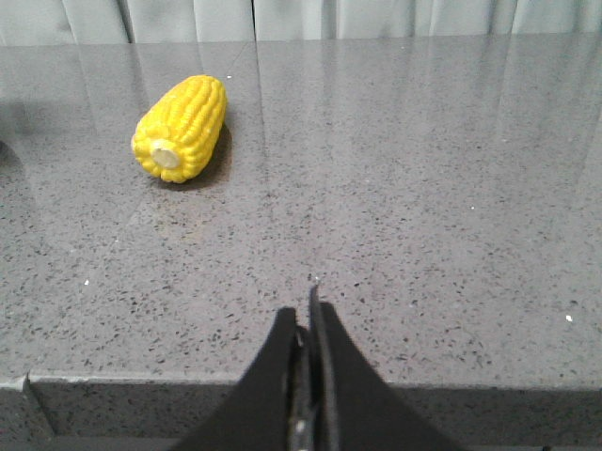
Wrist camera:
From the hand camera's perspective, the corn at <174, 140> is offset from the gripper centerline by 1 cm up.
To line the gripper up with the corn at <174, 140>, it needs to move 8 cm to the left.
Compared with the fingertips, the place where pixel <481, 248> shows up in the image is higher.
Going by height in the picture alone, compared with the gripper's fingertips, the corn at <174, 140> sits higher.
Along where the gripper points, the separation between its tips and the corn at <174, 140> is 20 cm.
